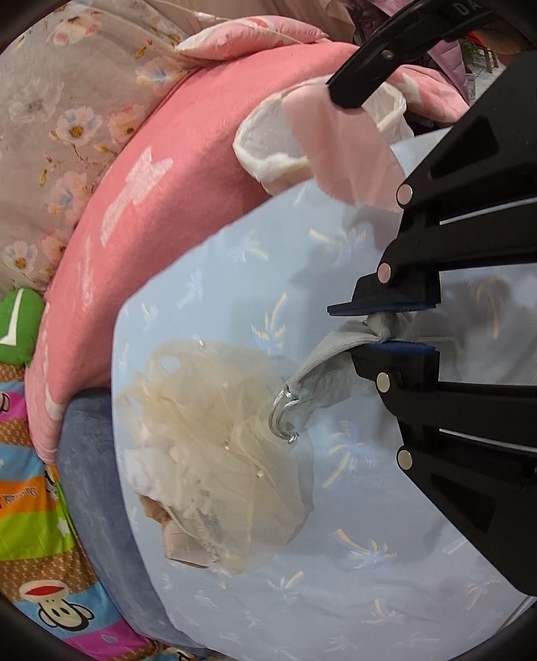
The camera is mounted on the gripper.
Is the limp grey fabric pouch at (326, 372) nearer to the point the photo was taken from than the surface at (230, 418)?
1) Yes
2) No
1
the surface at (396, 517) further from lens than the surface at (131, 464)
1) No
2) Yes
1
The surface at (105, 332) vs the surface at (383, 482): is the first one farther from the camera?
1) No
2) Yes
2
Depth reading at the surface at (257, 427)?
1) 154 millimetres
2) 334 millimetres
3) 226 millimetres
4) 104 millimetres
1
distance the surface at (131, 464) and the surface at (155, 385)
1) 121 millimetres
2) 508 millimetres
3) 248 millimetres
1
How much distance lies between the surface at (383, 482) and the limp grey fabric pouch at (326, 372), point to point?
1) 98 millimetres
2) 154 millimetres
1
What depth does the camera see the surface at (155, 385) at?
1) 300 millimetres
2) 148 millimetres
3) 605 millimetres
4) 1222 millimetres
2
